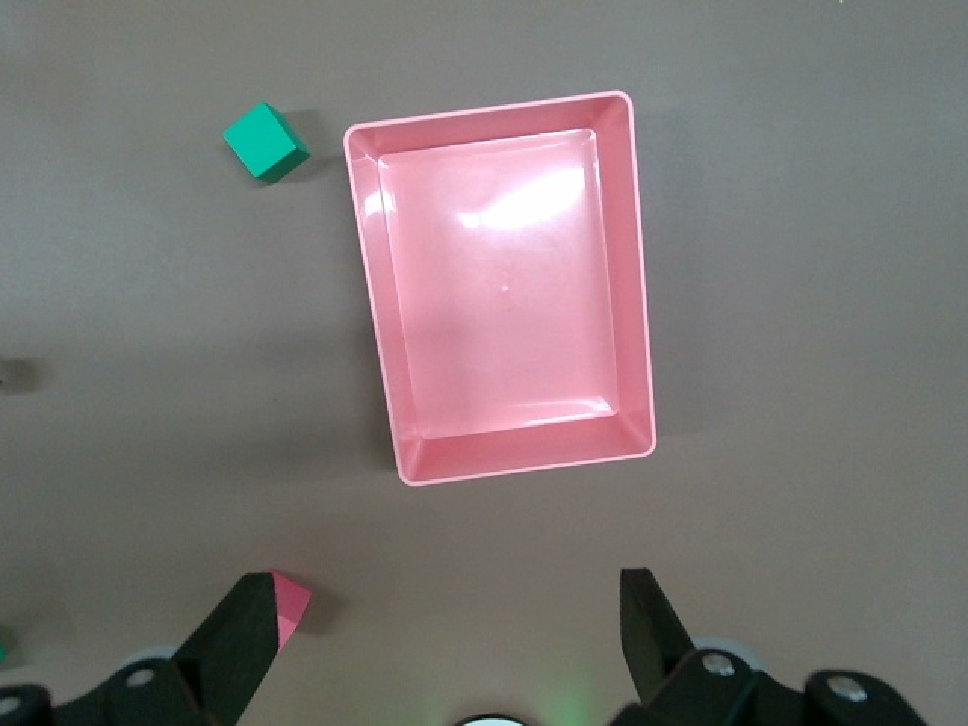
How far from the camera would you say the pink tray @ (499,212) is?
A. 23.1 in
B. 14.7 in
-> A
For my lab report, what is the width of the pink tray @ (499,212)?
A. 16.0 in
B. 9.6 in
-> B
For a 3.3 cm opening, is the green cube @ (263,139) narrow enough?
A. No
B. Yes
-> A
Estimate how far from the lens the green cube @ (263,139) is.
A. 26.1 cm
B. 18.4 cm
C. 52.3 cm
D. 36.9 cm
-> C
